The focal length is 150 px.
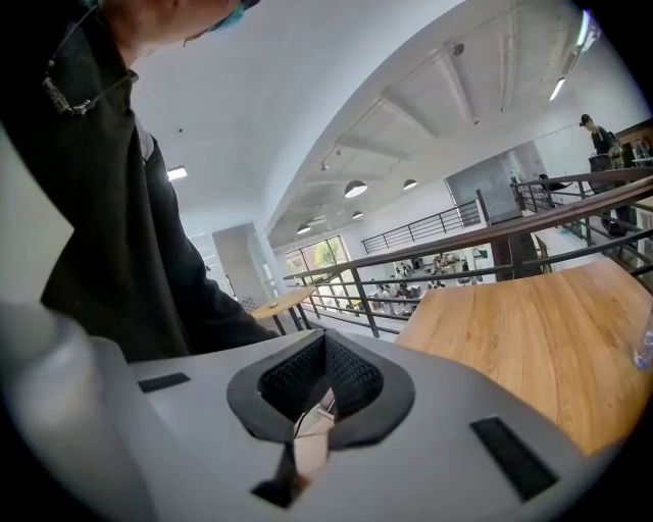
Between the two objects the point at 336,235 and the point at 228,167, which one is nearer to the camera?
the point at 228,167

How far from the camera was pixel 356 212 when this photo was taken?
7.143 metres

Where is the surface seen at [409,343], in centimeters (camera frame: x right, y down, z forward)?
(30.4, 31.7, 48.7)

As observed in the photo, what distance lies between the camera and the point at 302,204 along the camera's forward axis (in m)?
5.703

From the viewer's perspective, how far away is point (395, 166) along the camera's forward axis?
518.7 centimetres

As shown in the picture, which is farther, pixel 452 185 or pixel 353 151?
pixel 452 185

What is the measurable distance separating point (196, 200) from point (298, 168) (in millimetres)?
2355

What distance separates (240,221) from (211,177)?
3.743 ft

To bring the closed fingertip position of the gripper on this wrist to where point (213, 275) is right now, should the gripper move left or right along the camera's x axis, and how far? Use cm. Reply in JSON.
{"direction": "left", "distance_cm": 199.5}

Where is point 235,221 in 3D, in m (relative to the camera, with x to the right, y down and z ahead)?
(-1.768, -0.686, 2.676)

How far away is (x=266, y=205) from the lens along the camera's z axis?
2.612 metres

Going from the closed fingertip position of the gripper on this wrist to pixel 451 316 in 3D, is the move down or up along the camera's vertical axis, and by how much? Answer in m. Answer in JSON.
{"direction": "down", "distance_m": 0.184}

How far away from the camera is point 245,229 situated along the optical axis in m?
2.964

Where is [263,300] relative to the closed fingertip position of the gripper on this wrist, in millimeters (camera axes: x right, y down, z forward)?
(-1491, 965, 3321)

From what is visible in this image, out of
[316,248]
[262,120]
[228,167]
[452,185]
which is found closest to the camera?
[262,120]

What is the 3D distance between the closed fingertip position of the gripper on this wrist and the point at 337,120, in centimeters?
140.8

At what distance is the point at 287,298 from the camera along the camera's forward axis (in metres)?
2.023

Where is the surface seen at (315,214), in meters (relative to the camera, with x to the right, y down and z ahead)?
(-0.460, -1.737, 6.116)

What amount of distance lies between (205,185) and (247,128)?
1.369 meters

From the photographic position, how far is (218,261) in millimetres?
2447

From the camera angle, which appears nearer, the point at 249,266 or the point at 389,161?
the point at 249,266

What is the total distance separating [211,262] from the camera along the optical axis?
2380mm

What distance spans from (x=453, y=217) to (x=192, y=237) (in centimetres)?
748.9

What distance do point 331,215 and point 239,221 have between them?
4.290 meters

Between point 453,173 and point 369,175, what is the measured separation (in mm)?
3072

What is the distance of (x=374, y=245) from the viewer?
738.9cm

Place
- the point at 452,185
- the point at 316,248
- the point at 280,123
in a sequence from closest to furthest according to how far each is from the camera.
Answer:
1. the point at 280,123
2. the point at 452,185
3. the point at 316,248
